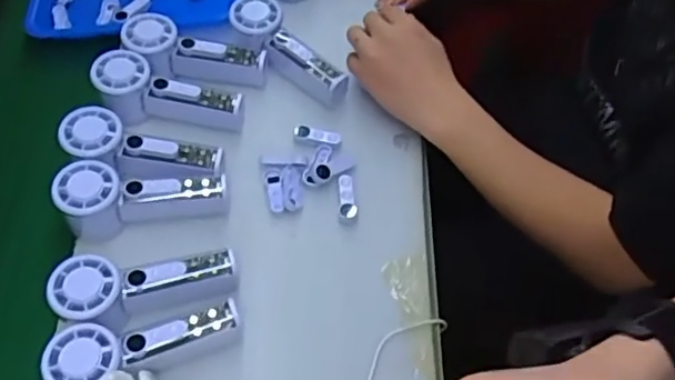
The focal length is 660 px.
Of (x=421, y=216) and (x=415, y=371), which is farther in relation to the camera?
(x=421, y=216)

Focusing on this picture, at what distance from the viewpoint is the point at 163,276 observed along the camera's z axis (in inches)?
22.37

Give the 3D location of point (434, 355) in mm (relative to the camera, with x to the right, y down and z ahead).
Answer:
(84, 142, 574)

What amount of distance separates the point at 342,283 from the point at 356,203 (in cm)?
8.3

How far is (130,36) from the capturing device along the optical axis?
704mm

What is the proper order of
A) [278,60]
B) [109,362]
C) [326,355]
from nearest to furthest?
[109,362], [326,355], [278,60]

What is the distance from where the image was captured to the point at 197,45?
2.358ft

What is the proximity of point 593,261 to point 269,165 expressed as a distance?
331 mm

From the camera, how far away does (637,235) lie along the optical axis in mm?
622

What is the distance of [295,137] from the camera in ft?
2.28

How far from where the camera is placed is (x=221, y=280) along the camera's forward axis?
58.3 cm

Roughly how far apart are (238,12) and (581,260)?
1.449ft

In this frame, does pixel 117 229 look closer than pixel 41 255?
Yes

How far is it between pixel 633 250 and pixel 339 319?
287 mm

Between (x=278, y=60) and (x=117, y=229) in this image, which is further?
(x=278, y=60)

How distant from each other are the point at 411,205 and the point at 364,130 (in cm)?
9.8

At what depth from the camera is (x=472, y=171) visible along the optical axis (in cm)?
65.6

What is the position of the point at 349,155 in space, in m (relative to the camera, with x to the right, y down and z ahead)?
(0.012, -0.036, 0.681)

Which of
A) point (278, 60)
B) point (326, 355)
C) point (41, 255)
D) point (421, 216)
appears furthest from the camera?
point (41, 255)

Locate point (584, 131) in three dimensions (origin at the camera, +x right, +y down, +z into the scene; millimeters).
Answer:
(311, -73, 836)

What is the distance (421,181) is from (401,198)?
1.28 inches

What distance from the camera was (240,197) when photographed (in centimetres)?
65.0

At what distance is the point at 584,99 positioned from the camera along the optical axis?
2.826ft
